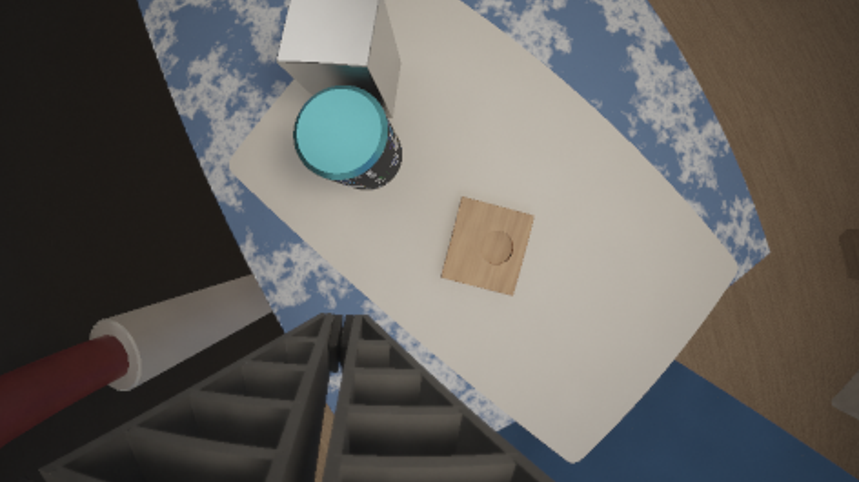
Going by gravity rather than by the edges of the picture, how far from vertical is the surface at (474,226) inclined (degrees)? 89
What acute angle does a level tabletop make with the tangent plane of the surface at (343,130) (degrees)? 0
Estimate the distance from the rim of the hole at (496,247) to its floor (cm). 0.7
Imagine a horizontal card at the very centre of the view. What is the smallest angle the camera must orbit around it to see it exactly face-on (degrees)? 3
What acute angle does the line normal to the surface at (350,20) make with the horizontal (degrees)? 90
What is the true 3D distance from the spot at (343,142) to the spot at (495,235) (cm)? 17.9
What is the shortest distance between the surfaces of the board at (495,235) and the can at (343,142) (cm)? 6.2
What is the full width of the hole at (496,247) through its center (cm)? 3.1
